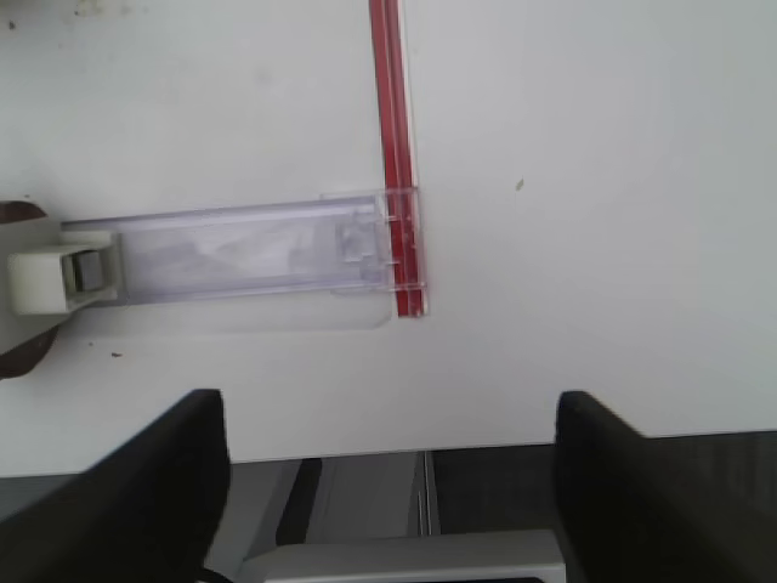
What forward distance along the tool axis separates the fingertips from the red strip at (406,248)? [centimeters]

11.3 cm

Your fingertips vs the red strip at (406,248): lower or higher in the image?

lower

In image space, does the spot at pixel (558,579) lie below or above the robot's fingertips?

below

